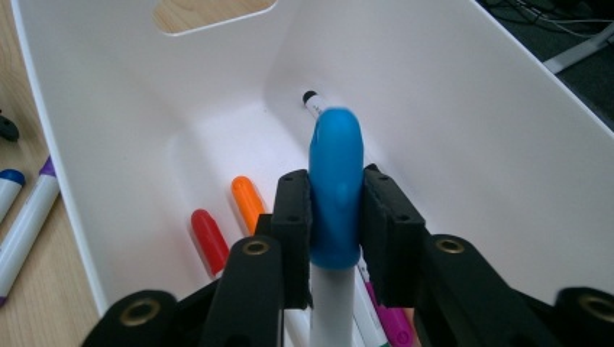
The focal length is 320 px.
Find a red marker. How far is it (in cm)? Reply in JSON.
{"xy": [212, 243], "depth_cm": 21.6}
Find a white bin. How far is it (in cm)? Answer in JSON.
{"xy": [173, 113], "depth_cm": 24.1}
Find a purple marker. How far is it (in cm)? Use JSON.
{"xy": [18, 242], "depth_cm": 20.1}
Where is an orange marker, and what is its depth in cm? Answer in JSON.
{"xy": [246, 195], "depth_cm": 23.2}
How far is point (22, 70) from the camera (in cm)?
27.2
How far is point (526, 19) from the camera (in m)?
1.47
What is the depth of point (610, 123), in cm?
125.2
